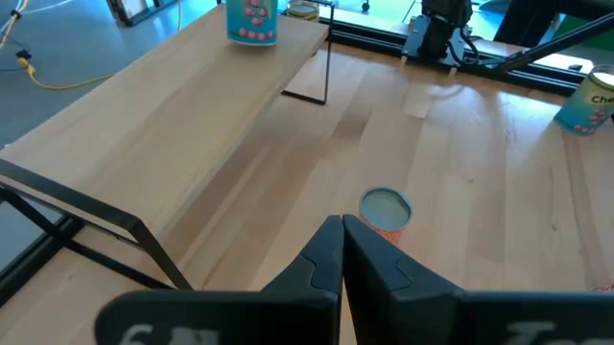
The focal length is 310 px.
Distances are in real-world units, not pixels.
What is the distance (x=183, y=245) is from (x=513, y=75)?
0.706 meters

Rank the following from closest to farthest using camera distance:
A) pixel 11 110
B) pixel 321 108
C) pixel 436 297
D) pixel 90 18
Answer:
1. pixel 436 297
2. pixel 321 108
3. pixel 11 110
4. pixel 90 18

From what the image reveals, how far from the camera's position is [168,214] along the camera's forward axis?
0.823 ft

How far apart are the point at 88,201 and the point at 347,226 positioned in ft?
0.694

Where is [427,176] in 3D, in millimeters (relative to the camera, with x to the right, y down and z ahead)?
(183, 2, 483)

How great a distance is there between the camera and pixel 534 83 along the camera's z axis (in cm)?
63.8

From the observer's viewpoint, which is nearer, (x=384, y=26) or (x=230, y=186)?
(x=230, y=186)

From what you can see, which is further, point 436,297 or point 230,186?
point 230,186

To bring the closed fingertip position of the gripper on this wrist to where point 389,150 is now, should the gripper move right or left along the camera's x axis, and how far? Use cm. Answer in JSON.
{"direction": "right", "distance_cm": 12.2}

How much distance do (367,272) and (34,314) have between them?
433 mm

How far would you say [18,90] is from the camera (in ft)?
6.404

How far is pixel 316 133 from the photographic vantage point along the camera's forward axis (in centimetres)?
53.7

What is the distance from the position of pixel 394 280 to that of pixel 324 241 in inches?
0.98

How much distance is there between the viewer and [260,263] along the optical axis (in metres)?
0.387

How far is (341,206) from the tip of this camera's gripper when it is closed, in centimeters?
33.6

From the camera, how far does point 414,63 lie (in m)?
0.691

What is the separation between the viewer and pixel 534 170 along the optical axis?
0.499m

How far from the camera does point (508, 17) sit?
89.5 cm

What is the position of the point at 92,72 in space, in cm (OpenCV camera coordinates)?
(-148.2, -70.3, 209.7)

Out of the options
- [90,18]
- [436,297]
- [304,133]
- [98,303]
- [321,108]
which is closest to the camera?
[436,297]

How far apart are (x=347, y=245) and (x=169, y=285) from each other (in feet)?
1.141

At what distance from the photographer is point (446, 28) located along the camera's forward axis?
623 millimetres

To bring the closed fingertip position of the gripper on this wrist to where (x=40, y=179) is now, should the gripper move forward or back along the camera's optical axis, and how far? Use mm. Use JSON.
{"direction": "forward", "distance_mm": 123}

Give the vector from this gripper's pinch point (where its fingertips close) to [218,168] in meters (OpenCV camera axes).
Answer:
(-0.097, -0.026, 0.186)

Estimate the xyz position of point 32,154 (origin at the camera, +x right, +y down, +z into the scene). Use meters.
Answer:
(-0.258, -0.019, 0.285)

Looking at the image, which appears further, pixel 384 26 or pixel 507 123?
pixel 384 26

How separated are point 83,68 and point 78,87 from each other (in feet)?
0.734
